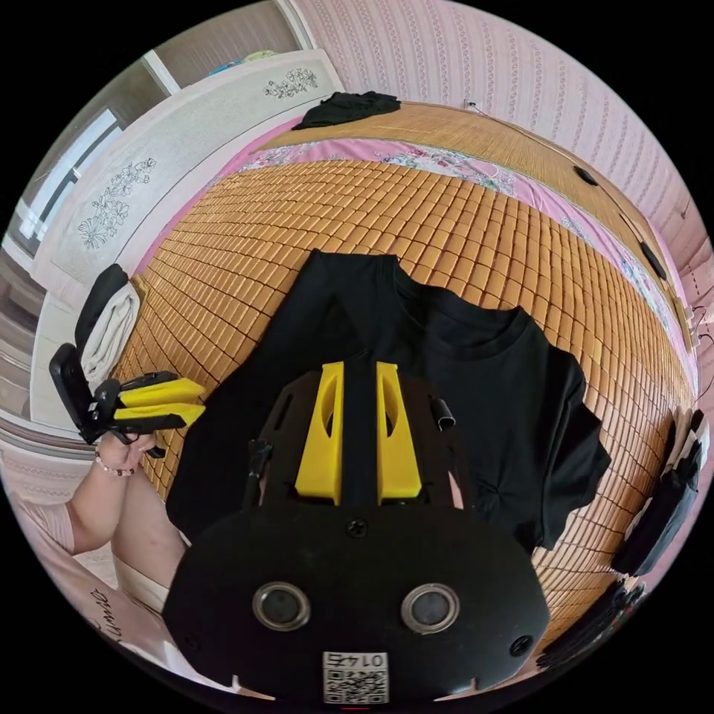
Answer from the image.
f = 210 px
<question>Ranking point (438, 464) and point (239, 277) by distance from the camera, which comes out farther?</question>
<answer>Point (239, 277)</answer>
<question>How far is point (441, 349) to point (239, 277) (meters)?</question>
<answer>About 0.299 meters</answer>
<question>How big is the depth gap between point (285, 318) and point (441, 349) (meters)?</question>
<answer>About 0.033 meters</answer>
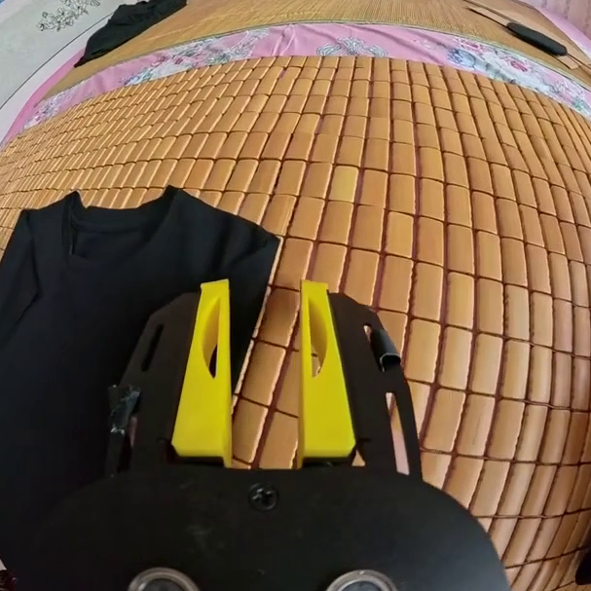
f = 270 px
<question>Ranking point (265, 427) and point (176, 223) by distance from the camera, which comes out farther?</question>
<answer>Point (176, 223)</answer>
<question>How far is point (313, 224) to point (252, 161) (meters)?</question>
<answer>About 0.086 meters</answer>
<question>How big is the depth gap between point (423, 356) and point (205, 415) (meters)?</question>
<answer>About 0.080 meters</answer>
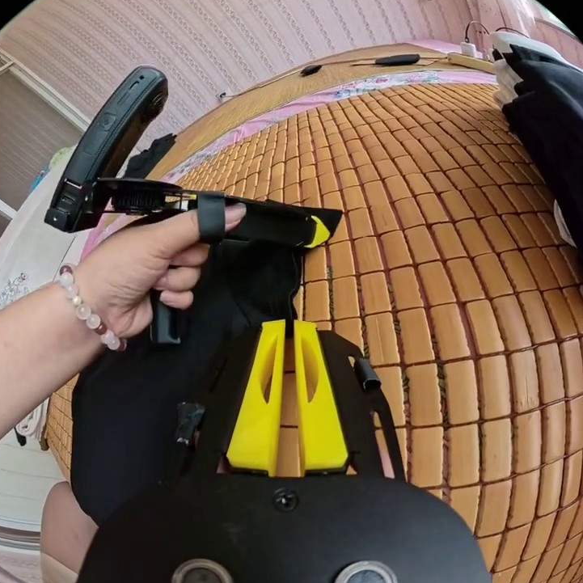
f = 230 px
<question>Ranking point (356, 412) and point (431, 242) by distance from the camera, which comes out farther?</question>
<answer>Point (431, 242)</answer>
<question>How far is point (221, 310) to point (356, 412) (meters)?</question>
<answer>About 0.160 meters</answer>
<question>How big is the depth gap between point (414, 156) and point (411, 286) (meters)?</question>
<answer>About 0.061 meters</answer>
